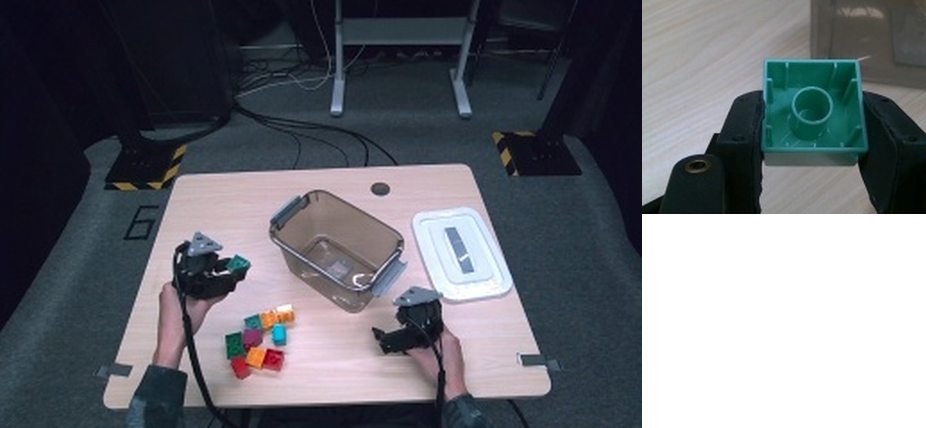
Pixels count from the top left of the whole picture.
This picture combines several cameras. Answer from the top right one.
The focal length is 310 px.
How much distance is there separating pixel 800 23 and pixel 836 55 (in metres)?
0.077

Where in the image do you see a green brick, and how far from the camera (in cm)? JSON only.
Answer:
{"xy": [810, 111], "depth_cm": 11.4}

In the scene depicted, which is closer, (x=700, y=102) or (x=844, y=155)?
(x=844, y=155)

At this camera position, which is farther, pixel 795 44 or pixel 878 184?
pixel 795 44

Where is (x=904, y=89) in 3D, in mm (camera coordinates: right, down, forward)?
(101, -14, 257)

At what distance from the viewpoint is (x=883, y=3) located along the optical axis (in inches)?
6.78

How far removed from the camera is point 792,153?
9.2 centimetres

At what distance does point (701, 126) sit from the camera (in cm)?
24.1

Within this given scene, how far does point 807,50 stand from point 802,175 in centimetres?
11.5

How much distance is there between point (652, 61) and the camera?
0.271m

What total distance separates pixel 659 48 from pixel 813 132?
0.227 metres

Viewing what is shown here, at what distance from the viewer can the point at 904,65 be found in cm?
22.5

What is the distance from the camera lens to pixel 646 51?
0.909 feet

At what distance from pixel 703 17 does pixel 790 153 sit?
0.242 metres

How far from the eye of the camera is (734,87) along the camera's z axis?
25.9 cm

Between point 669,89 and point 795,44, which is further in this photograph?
point 795,44

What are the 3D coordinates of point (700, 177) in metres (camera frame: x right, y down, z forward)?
(-0.018, 0.015, 0.067)

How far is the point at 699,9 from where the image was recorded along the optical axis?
30.3cm
